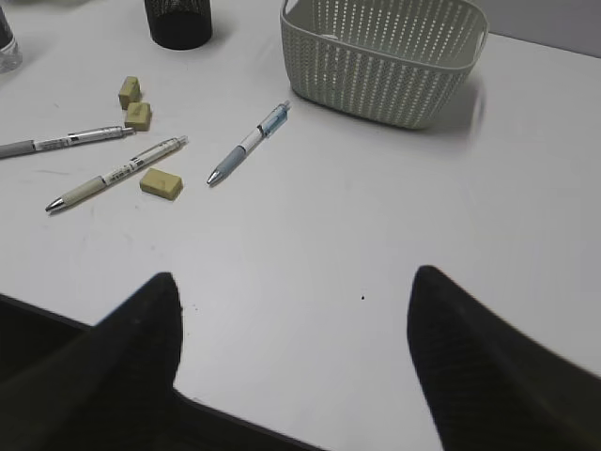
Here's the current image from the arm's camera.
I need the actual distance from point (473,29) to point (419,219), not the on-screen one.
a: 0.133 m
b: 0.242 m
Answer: b
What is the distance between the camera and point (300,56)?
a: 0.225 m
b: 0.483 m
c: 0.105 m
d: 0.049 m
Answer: b
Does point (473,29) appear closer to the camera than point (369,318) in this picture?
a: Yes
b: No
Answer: b
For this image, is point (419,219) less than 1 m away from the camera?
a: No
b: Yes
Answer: b
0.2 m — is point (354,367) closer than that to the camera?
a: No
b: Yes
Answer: a
